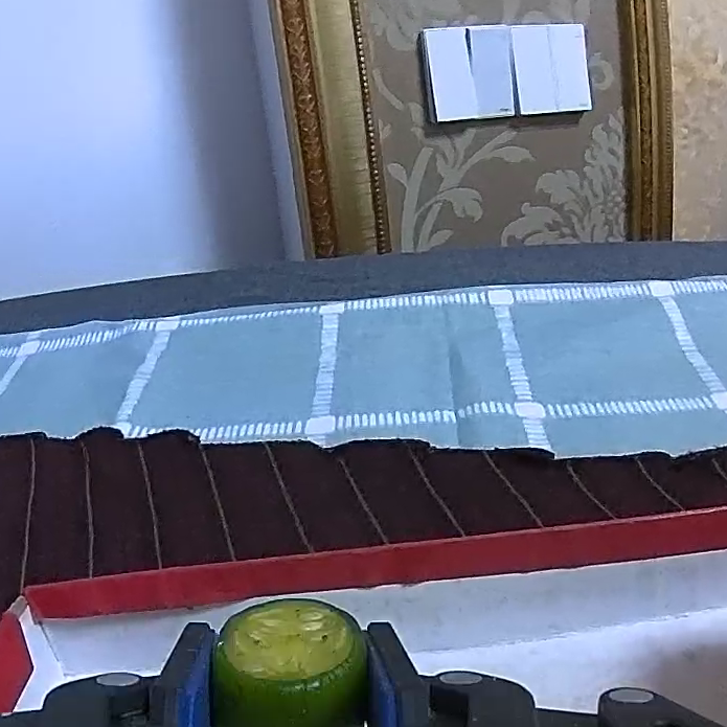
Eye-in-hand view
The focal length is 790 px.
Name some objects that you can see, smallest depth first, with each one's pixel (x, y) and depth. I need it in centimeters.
1. white light switch: [490, 49], 64.2 cm
2. white light switch: [450, 82], 64.9 cm
3. white light switch: [569, 58], 65.9 cm
4. white light switch: [535, 74], 66.0 cm

